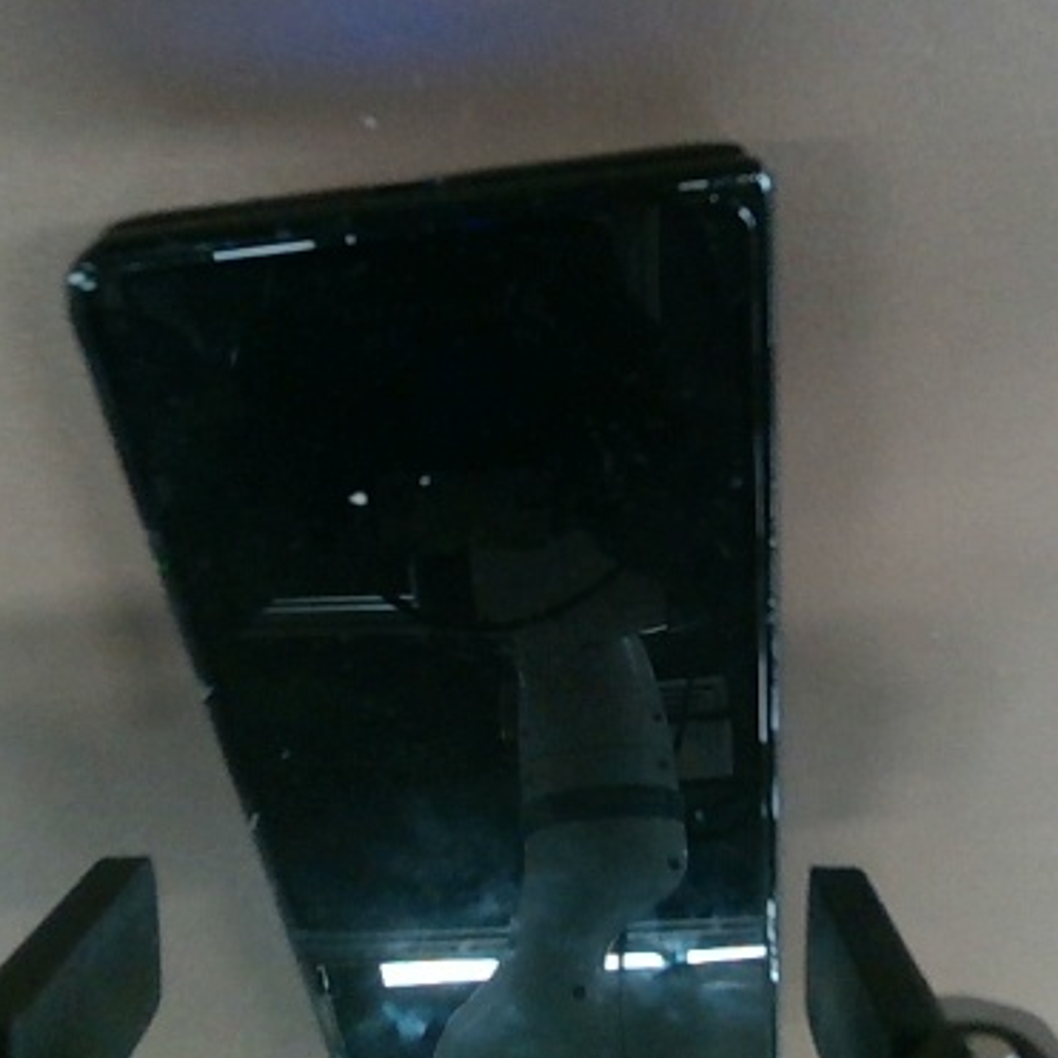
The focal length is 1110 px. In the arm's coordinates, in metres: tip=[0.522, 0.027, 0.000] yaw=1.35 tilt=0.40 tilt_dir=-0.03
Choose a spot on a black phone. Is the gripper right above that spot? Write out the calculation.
Black phone: pixel (474, 657)
Spot straight below the gripper: (493, 890)
Gap right in the picture ≈ 0.000 m
Gap up in the picture ≈ 0.050 m
Picture right, in the arm's axes = (cos(yaw), sin(yaw)) = (cos(1.35), sin(1.35)) = (0.219, 0.976)
Picture up, in the arm's axes = (-sin(yaw), cos(yaw)) = (-0.976, 0.219)
Move = gap right × picture right + gap up × picture up = 0.000 × (0.219, 0.976) + 0.050 × (-0.976, 0.219) = (-0.049, 0.011) m
Target = tip + move = (0.522, 0.027) + (-0.049, 0.011) = (0.473, 0.038) m
Length of the move = √((-0.049)² + 0.011²) = 0.050 m
Lined up (within 0.02 m)? 0.050 ≥ 0.02, so no
